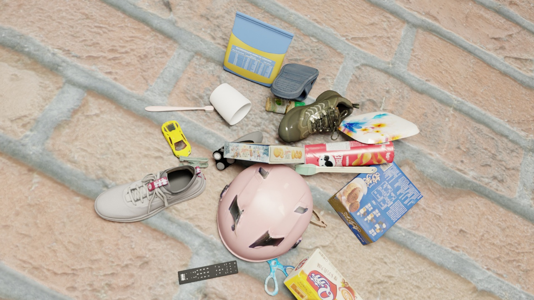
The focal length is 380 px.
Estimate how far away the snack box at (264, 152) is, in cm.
93.0
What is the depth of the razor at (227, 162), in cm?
100.9
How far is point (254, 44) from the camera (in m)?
0.98
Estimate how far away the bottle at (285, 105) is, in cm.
108.3
